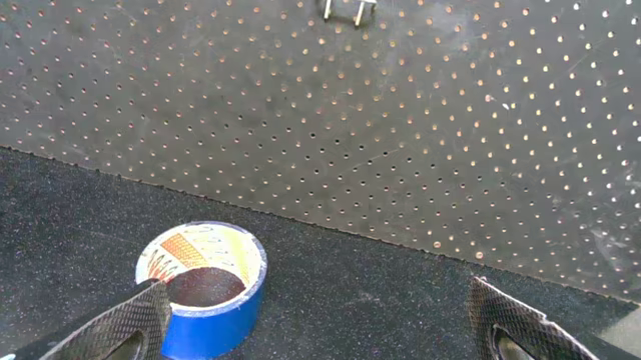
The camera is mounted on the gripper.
What's the camera depth reading for the surface at (x=537, y=92)? Use mm. No need to be exact. Just the number. -> 306
does the surface at (x=500, y=255) exceed 500 millimetres in distance from the camera -> no
Give me the direct distance from the surface at (x=367, y=24) to the surface at (x=393, y=339). Use mm. No need to be exact. Just the number. -> 276
For this image, is the surface at (x=367, y=24) less than 170 millimetres away from the camera? -> no
is the surface at (x=60, y=219) further away than 500 millimetres from cam -> no
closer one? the surface at (x=393, y=339) / the surface at (x=261, y=178) -> surface at (x=393, y=339)
